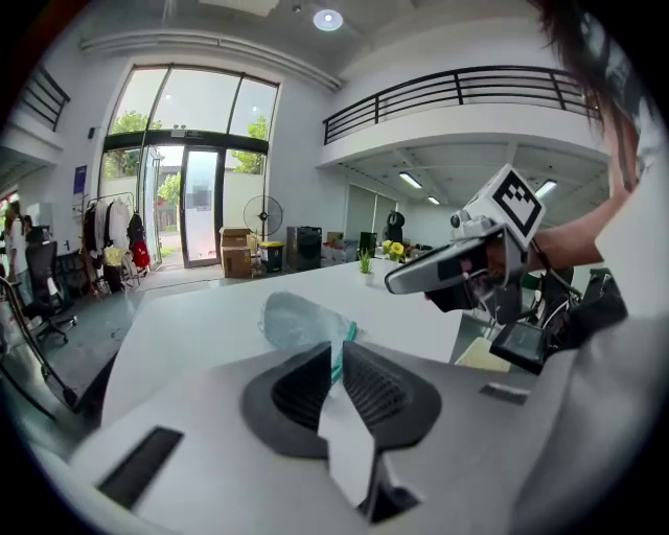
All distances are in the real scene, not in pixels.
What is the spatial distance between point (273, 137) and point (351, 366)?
3.84 m

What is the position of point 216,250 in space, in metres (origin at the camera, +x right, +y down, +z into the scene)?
(-2.404, -0.324, 2.745)

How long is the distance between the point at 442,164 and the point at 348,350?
4179 millimetres

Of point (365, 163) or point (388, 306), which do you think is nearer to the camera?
point (388, 306)

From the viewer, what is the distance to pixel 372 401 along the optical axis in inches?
2.71

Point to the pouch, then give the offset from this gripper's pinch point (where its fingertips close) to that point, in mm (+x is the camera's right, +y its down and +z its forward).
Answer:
(297,320), offset (-77, 45, 162)

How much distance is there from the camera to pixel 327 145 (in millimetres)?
3047

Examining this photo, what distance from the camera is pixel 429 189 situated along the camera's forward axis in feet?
14.40

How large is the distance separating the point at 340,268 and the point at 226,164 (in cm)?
336.3

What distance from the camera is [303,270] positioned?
313.7cm

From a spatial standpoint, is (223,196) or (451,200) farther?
(451,200)

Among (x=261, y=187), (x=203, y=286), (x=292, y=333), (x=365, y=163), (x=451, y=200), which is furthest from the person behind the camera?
(x=451, y=200)

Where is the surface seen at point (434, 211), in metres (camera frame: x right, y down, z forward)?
(3.890, -2.152, 5.408)

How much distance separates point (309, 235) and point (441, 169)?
11.285 ft

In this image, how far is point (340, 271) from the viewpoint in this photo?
2.380 ft

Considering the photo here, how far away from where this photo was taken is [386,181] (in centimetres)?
467.0

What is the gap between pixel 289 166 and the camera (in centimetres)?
292.7

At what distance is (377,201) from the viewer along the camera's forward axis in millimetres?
5120
